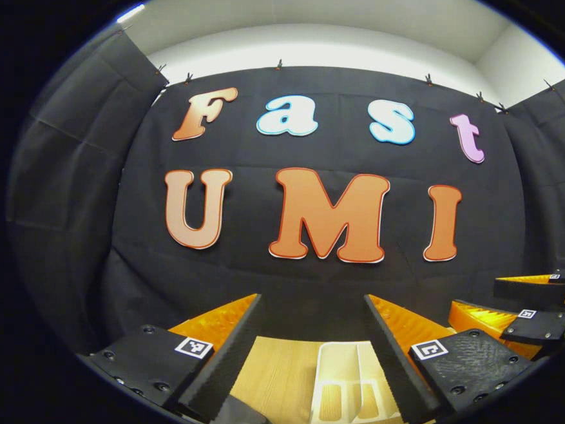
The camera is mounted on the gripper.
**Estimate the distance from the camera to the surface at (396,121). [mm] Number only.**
670

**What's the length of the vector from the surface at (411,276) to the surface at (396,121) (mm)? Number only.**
697

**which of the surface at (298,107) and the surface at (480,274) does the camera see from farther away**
surface at (298,107)

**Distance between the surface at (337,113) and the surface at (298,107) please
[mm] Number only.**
163

